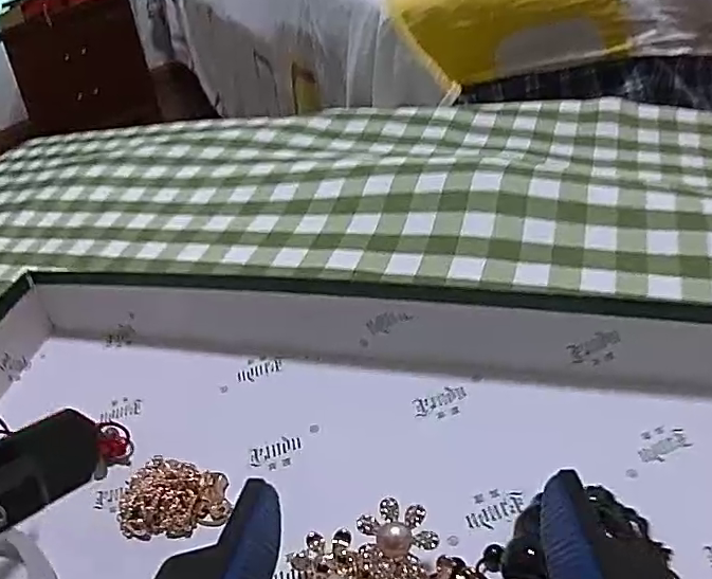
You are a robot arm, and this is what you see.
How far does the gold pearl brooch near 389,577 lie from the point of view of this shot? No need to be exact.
Close to 16 centimetres.
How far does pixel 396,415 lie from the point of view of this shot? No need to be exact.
Close to 22 centimetres.
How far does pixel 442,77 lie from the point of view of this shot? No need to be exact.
Close to 47 centimetres.
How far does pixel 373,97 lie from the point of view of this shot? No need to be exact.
Close to 51 centimetres.
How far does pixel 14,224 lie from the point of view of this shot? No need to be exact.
Close to 42 centimetres.
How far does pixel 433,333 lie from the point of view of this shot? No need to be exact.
Close to 23 centimetres.
